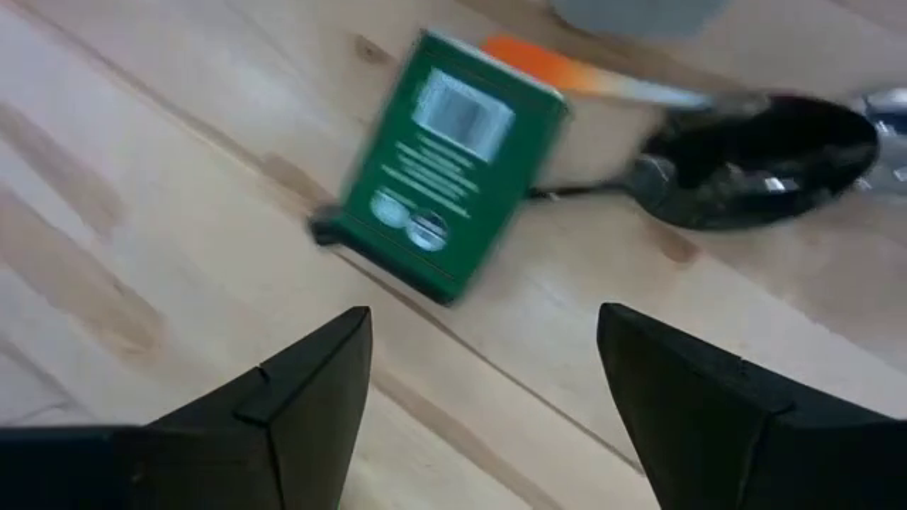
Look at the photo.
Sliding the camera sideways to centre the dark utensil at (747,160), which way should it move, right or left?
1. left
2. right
2. right
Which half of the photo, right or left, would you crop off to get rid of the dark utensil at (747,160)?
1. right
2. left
1. right
